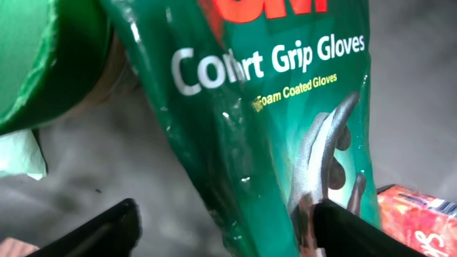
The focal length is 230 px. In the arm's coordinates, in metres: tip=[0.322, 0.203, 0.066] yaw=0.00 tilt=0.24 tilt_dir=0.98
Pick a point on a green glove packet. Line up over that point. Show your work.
Green glove packet: at (285, 143)
Going straight down, the gripper lands at: (227, 210)
Gap right in the image ~ 0.023 m
Gap up in the image ~ 0.029 m
Image right, in the arm's axes = (cos(yaw), sin(yaw)) = (cos(0.00), sin(0.00)) = (1.000, 0.000)
Image up, in the arm's axes = (-sin(yaw), cos(yaw)) = (0.000, 1.000)
Move = gap right * image right + gap up * image up = 0.023 * (1.000, 0.000) + 0.029 * (0.000, 1.000) = (0.023, 0.029) m
Target = tip + move = (0.322, 0.203) + (0.023, 0.029) = (0.345, 0.232) m
Length of the move = sqrt(0.023**2 + 0.029**2) = 0.037 m
Lined up already (within 0.02 m)? 0.037 >= 0.02, so no
